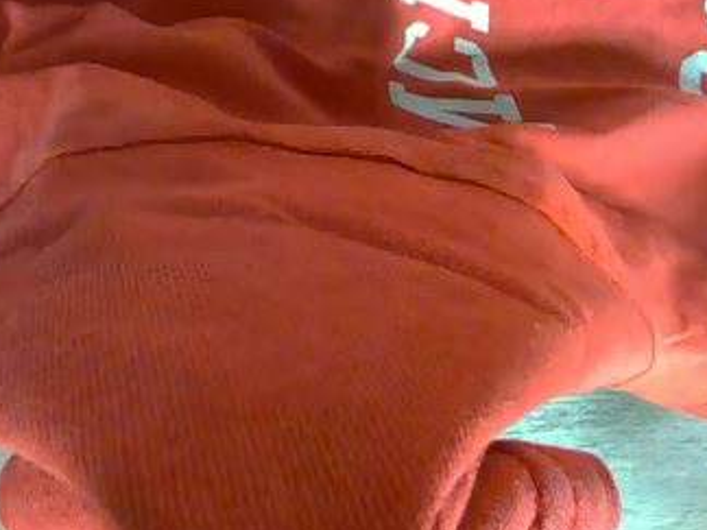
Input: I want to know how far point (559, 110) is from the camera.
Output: About 0.224 m.
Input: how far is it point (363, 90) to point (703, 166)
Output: About 0.126 m.
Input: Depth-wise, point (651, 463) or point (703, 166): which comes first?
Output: Closer: point (703, 166)
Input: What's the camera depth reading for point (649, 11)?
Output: Approximately 0.227 m.
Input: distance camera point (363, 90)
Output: Around 0.208 m.
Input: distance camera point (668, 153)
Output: 0.237 m.
